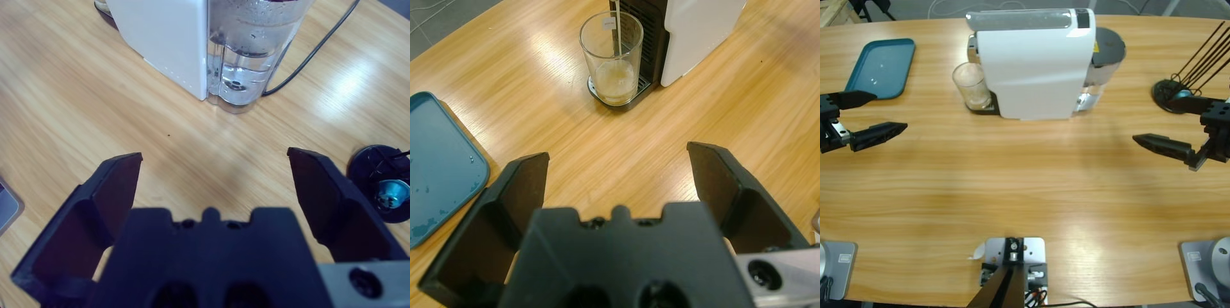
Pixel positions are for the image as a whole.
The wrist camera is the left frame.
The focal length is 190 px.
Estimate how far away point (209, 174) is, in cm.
26.4
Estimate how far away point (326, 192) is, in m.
0.082
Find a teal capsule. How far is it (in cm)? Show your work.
Pixel: (387, 188)
Edges: (392, 179), (392, 209)
Apparent size = 209 - 179 = 30 px
Actual size ~ 3.5 cm
Distance = focal length * actual size / apparent size = 190 * 3.5 / 30 = 22.2 cm
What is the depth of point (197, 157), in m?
0.270
